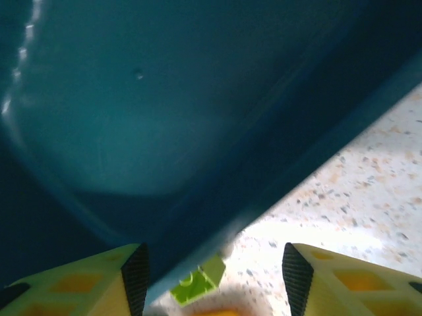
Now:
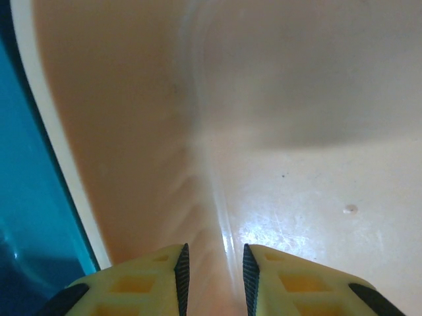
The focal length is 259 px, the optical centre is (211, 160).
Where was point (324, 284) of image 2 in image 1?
on the gripper
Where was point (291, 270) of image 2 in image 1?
on the gripper
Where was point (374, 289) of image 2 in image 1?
on the gripper
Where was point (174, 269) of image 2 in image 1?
on the gripper
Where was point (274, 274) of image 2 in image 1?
on the gripper
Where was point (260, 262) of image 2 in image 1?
on the gripper
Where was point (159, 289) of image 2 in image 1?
on the gripper
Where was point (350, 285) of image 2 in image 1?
on the gripper
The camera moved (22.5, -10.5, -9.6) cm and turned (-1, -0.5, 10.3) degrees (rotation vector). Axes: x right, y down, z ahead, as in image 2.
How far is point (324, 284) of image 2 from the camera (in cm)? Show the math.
In image 1: it moves with the camera, so can't triangulate
Estimated depth ≈ 6.2 cm
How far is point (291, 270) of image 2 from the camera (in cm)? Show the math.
In image 1: it moves with the camera, so can't triangulate
Estimated depth ≈ 6.9 cm
